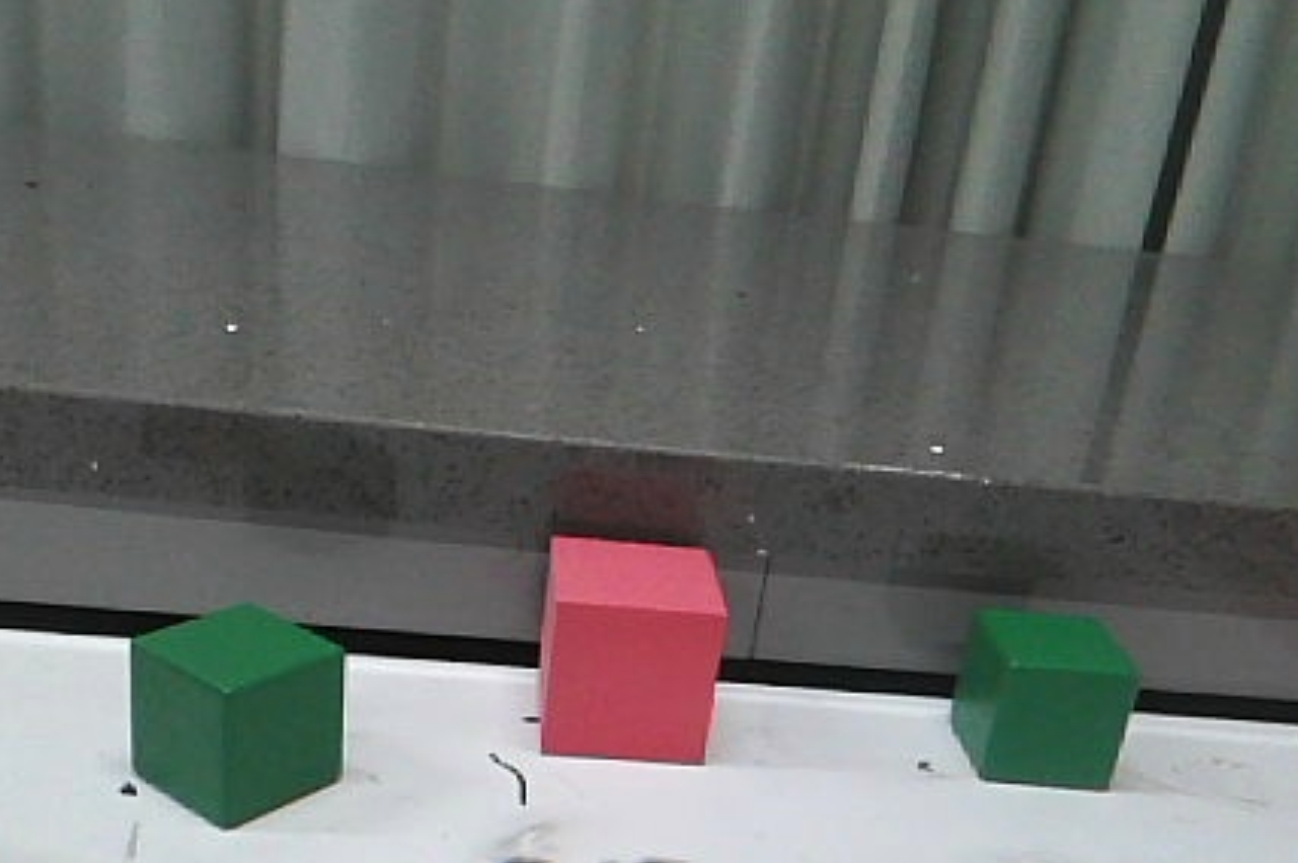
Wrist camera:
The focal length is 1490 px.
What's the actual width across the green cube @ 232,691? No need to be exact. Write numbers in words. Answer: six centimetres
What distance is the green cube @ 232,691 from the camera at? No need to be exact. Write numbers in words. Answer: forty-four centimetres
